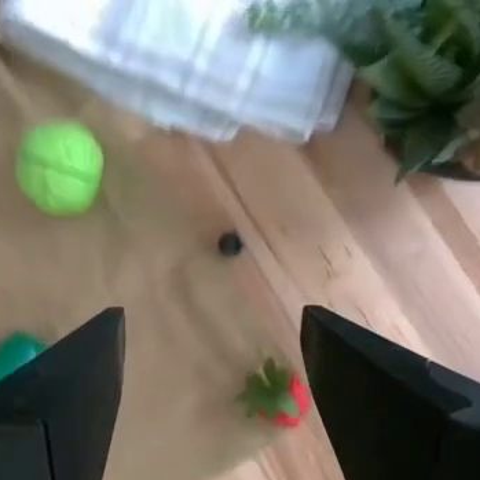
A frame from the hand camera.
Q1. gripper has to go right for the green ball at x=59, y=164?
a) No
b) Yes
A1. a

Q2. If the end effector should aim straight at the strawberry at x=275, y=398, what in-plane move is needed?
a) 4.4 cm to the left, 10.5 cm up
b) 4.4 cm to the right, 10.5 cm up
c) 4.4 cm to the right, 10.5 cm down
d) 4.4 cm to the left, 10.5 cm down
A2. c

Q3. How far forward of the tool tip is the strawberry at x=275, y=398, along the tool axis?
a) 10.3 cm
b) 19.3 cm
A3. a

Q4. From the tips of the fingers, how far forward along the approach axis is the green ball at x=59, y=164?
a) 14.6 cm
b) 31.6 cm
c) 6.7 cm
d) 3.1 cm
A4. a

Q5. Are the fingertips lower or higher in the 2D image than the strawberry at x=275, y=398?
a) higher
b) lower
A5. a

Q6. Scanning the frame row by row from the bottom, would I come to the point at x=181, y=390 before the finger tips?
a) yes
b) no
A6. a

